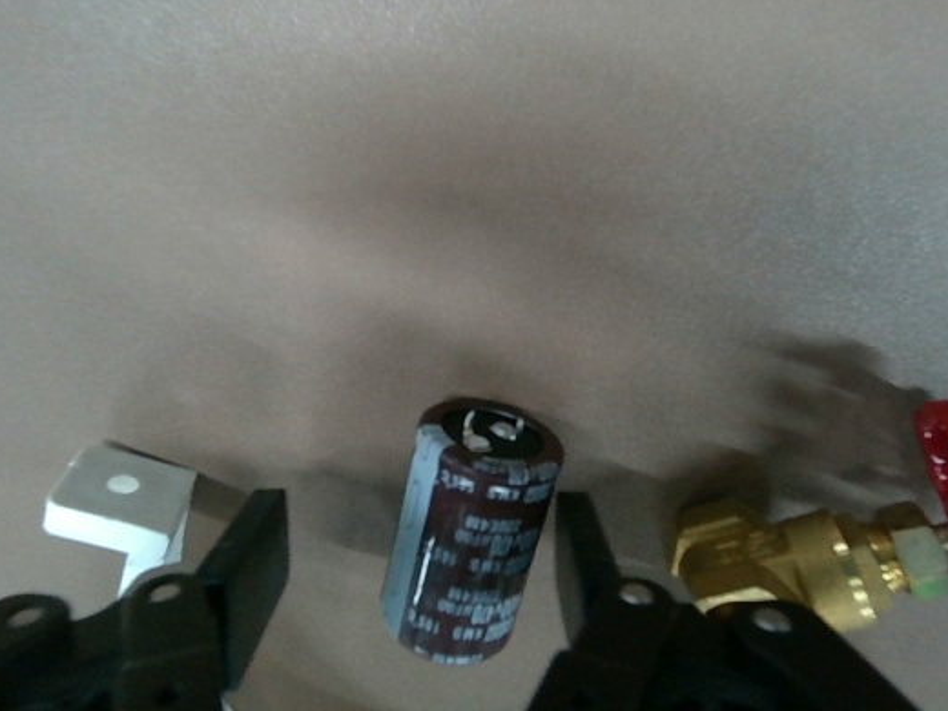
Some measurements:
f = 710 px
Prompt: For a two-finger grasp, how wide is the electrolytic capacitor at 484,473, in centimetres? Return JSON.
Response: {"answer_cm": 2.8}

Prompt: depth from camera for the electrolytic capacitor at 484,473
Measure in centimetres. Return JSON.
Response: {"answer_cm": 13.2}

